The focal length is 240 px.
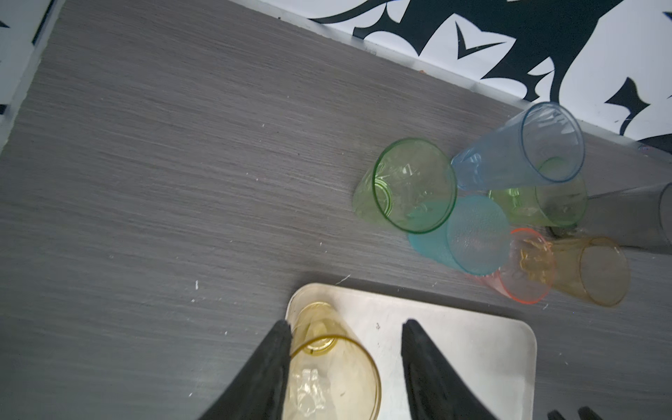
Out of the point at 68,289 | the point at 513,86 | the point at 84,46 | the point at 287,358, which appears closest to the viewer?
the point at 287,358

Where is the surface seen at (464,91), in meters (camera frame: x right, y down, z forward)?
(0.205, -0.174, 0.397)

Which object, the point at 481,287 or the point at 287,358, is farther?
the point at 481,287

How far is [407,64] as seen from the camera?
395mm

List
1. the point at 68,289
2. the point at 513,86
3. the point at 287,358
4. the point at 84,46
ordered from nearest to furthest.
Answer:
1. the point at 287,358
2. the point at 68,289
3. the point at 84,46
4. the point at 513,86

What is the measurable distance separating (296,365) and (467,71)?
50.3cm

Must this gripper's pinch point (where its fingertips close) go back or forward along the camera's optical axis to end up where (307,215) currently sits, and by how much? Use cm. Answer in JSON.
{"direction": "forward", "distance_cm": 23.4}

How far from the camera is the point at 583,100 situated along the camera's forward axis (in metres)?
0.422

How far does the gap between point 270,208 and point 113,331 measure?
0.220 meters

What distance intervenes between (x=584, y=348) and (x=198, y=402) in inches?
23.03

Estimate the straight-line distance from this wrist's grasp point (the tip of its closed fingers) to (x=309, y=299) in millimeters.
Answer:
234

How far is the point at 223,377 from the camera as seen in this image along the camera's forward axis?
0.289 metres

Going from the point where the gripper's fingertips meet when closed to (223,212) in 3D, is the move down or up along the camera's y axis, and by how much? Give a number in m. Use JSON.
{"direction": "up", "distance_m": 0.038}

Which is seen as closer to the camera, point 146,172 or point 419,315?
point 146,172

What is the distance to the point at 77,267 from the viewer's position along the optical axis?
273mm

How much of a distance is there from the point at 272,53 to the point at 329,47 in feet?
0.281

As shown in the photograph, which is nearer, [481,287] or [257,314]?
[257,314]

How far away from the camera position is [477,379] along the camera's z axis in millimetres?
348

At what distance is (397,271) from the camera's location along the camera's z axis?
34.4 cm

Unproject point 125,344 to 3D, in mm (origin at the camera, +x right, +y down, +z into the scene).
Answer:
(-253, 155, 274)

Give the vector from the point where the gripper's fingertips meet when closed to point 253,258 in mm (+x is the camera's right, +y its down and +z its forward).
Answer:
(-116, 18, 214)

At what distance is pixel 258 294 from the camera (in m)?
0.306

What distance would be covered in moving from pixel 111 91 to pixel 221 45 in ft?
0.488

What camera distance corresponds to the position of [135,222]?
28.9 cm

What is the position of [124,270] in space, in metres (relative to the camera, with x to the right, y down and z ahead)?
(-0.261, 0.076, 0.281)

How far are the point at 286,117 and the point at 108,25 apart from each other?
9.89 inches

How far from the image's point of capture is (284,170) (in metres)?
0.330
